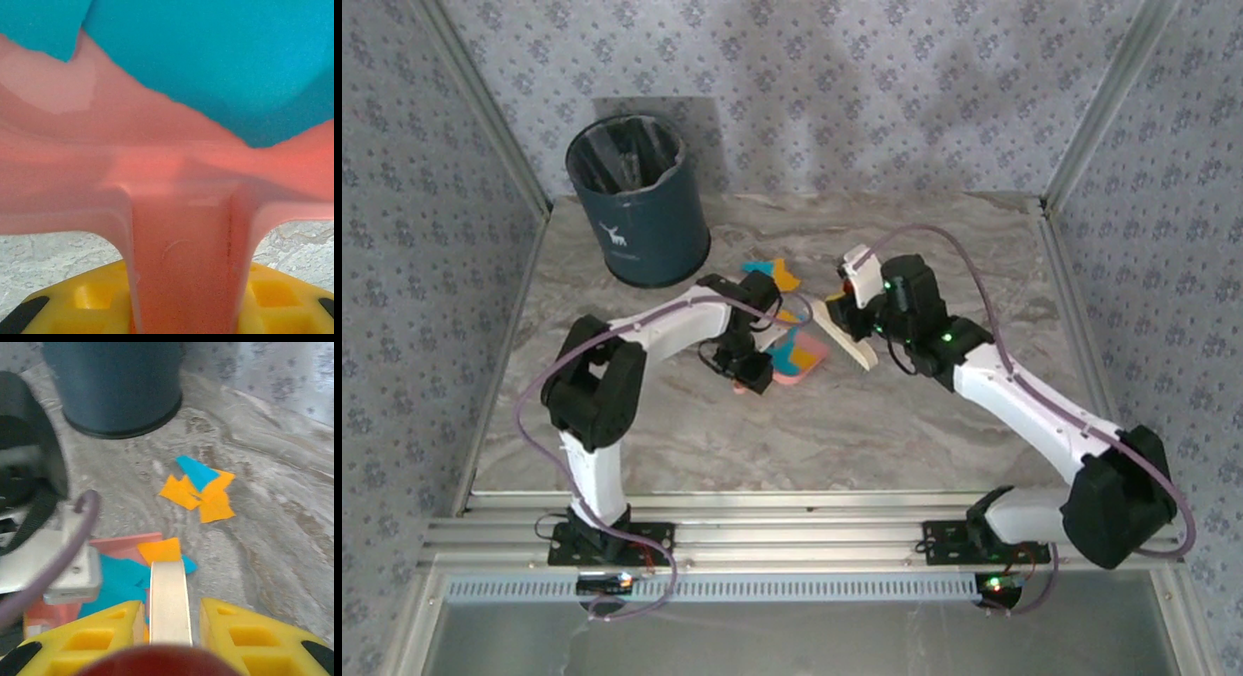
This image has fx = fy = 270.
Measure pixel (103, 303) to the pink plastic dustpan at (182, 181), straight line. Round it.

approximately 0.04 metres

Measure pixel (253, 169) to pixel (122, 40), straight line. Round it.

approximately 0.05 metres

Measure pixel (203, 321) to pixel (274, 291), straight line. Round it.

approximately 0.02 metres

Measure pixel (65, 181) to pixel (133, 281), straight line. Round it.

approximately 0.03 metres

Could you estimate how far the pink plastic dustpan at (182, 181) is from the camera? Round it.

approximately 0.07 metres

